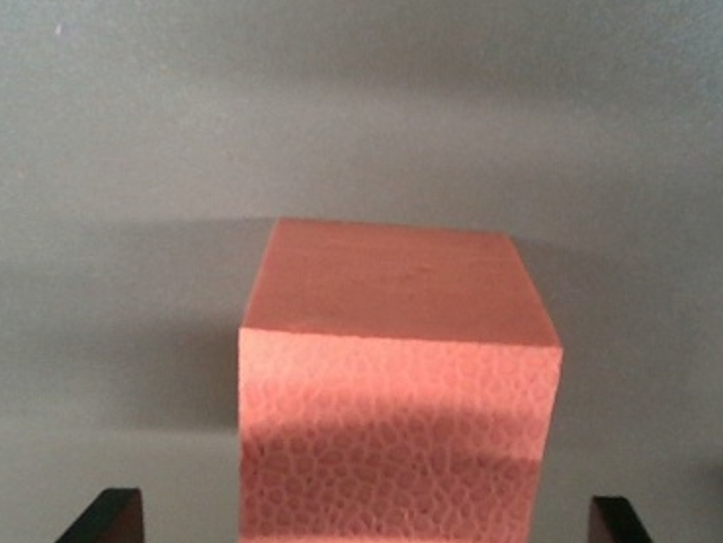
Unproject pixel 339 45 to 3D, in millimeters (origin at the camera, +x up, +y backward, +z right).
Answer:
(53, -177, -5)

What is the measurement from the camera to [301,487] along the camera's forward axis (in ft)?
0.494

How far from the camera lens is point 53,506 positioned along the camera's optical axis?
226 millimetres

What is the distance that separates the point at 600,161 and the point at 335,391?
9.5 centimetres

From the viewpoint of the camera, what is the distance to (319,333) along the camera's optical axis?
139mm

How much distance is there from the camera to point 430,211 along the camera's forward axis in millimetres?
193

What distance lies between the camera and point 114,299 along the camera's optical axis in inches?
7.93

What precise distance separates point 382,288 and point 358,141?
0.045 meters

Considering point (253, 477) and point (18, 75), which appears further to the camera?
point (18, 75)

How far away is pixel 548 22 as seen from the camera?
6.90 inches

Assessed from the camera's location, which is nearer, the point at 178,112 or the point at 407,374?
the point at 407,374

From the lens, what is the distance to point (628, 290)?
0.664ft

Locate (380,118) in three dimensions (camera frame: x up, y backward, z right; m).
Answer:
(0.037, -0.184, 0.005)

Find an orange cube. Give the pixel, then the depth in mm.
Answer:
(393,418), 145 mm

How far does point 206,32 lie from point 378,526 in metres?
0.116

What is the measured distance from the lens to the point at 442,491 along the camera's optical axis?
0.152 m

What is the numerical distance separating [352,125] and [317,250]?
0.033m

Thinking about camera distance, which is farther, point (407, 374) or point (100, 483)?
point (100, 483)
